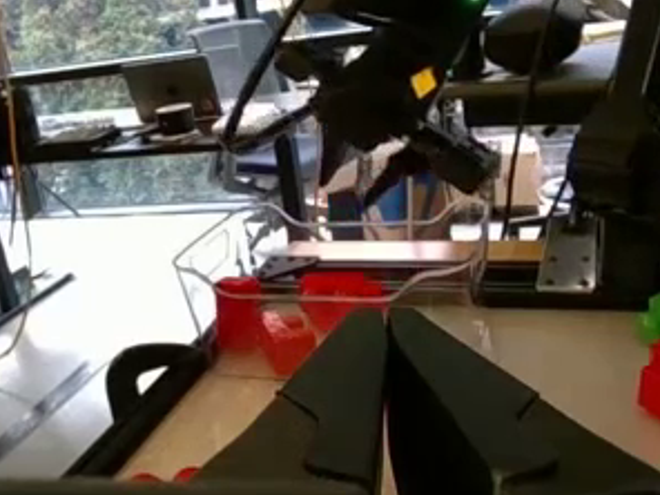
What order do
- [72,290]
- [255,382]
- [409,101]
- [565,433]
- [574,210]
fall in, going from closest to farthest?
[565,433]
[409,101]
[255,382]
[574,210]
[72,290]

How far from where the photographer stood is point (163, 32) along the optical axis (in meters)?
3.418

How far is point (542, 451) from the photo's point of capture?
65 mm

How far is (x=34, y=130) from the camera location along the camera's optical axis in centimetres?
221.5

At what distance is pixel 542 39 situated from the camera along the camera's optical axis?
96.5 centimetres

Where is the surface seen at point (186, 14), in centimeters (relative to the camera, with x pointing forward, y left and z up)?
(337.9, 68.8, 111.3)

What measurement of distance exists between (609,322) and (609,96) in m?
0.193

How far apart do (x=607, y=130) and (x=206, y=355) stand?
1.303 feet

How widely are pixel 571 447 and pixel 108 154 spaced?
85.25 inches

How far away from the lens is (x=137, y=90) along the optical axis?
231.2 centimetres

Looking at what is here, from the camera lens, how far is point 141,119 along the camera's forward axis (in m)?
2.323

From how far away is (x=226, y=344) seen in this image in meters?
0.665

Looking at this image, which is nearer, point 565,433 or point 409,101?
point 565,433

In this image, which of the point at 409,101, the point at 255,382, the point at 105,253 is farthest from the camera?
the point at 105,253

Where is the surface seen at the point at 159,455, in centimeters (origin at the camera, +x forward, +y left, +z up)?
(53.3, 12.6, -15.4)

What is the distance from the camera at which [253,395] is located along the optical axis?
23.31 inches

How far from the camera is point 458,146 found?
0.512 metres

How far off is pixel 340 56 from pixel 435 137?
0.295 ft

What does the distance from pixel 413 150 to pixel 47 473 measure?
177.2cm

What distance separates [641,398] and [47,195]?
3.532 meters

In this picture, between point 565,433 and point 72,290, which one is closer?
point 565,433

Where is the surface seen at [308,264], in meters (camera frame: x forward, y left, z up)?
(0.815, 0.025, -0.018)

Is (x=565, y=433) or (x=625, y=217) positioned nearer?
(x=565, y=433)
